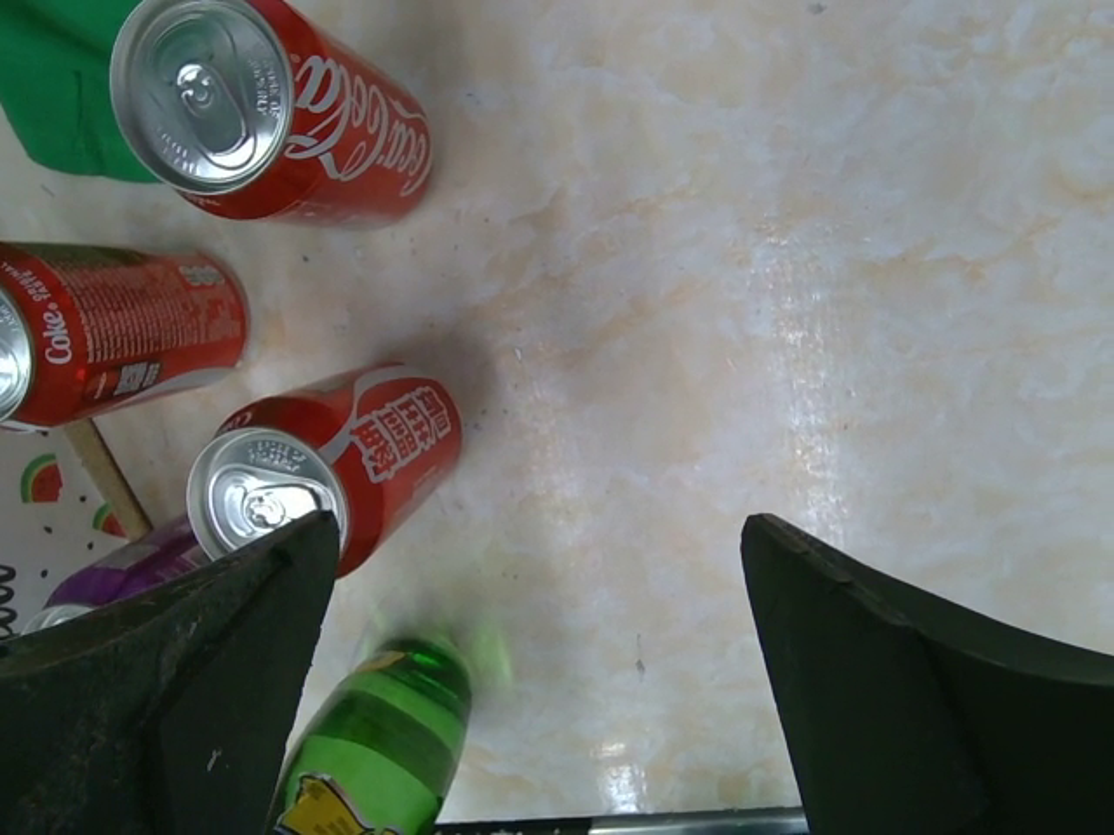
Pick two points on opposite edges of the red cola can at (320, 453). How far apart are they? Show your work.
Real span ~ 6.1 cm
Edge pixels: (300, 389), (356, 566)
Span in pixels = sqrt((356 - 300)**2 + (566 - 389)**2) = 186 px
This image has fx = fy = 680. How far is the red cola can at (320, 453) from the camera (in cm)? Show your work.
Depth = focal length * real span / span in pixels = 680 * 6.1 / 186 = 22.3 cm
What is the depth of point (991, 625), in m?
0.086
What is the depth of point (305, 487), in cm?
20.7
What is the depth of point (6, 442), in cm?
30.1
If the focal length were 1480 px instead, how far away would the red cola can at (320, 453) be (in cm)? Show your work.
Depth = focal length * real span / span in pixels = 1480 * 6.1 / 186 = 48.5 cm
